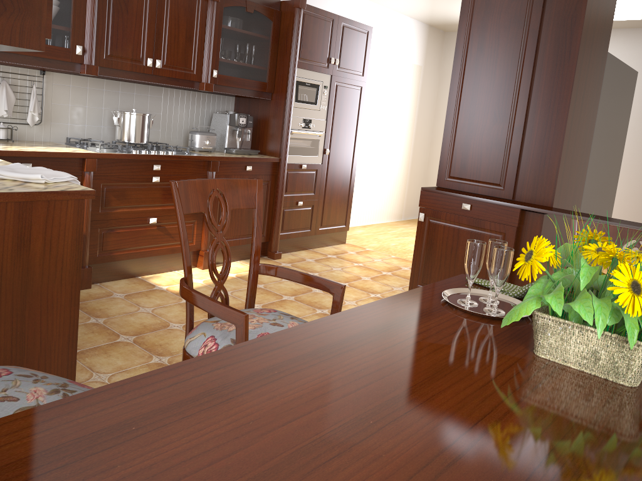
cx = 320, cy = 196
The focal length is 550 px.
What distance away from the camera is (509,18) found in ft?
10.6

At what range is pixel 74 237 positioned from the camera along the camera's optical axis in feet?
6.25

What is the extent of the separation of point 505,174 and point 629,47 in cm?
362

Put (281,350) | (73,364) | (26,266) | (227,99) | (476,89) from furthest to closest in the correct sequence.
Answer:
1. (227,99)
2. (476,89)
3. (73,364)
4. (26,266)
5. (281,350)

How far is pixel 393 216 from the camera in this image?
694 cm

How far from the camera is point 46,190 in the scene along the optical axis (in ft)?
5.97

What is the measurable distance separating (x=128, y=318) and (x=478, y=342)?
91.1 inches

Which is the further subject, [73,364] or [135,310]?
[135,310]

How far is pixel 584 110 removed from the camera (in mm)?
3251

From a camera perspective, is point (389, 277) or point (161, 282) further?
point (389, 277)

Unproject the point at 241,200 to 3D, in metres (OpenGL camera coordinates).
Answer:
(-0.24, -0.01, -1.65)

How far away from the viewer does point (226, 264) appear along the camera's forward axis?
1599 mm

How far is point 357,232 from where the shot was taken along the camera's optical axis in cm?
597

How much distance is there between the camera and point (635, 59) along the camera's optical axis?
18.9 feet

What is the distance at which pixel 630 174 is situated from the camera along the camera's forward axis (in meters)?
5.84

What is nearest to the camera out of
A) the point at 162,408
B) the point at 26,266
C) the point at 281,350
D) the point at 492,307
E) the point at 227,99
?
the point at 162,408

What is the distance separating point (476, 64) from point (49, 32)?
2426mm

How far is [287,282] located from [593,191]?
7.10ft

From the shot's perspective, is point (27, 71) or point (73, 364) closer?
point (73, 364)

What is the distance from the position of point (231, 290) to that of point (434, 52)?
468cm

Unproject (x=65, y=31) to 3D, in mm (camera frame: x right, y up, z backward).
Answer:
(-1429, 925, -3100)

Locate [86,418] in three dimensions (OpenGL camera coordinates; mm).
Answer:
(-278, -265, -658)

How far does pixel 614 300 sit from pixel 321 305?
2.65 m
